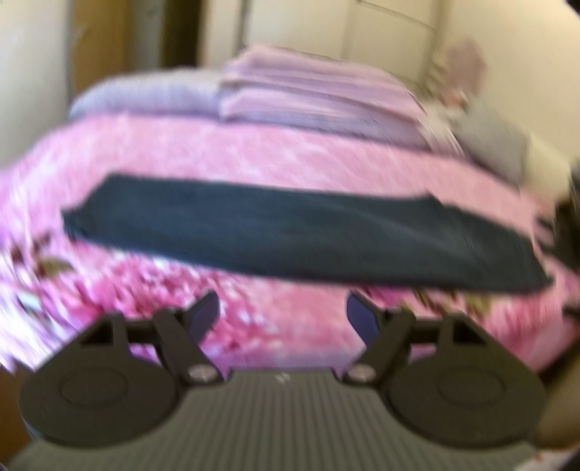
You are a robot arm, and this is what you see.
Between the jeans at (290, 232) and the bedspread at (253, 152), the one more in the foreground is the jeans.
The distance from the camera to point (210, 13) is 180.1 cm.
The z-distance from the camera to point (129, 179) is 45.1 cm.
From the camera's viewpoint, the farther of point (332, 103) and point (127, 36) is point (127, 36).
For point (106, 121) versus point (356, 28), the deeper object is point (356, 28).
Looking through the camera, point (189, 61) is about 288.0 cm away.
